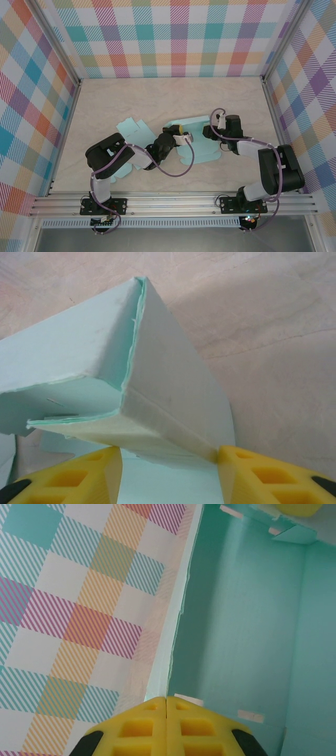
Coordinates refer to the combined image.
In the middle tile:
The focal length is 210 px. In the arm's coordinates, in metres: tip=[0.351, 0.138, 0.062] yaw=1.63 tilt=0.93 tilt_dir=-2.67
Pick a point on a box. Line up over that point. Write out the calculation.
Box: at (168, 388)
Going straight down, the gripper lands at: (169, 456)
Error right in the picture ≈ 0.016 m
Error up in the picture ≈ 0.021 m
Picture right, in the arm's axes = (cos(yaw), sin(yaw)) = (cos(1.63), sin(1.63)) = (-0.059, 0.998)
Picture up, in the arm's axes = (-sin(yaw), cos(yaw)) = (-0.998, -0.059)
Move = error right × picture right + error up × picture up = 0.016 × (-0.059, 0.998) + 0.021 × (-0.998, -0.059) = (-0.022, 0.015) m
Goal = tip + move = (0.351, 0.138) + (-0.022, 0.015) = (0.329, 0.153) m
Distance to move = √((-0.022)² + 0.015²) = 0.027 m
Lined up before moving (within 0.02 m)? 0.027 ≥ 0.02, so no
